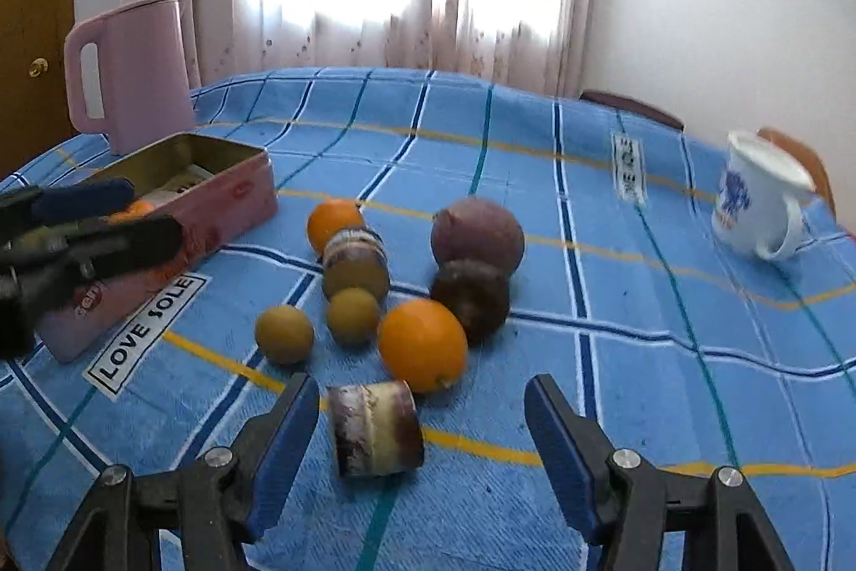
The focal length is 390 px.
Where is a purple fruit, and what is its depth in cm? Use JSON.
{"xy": [476, 228], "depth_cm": 18.6}
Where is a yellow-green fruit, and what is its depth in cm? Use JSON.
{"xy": [284, 333], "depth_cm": 15.6}
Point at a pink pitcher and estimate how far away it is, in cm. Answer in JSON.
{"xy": [138, 38], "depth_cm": 31.7}
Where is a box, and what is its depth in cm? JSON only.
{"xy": [235, 199], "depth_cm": 23.2}
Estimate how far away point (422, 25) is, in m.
1.22
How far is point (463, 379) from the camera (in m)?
0.16
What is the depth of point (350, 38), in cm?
112.8
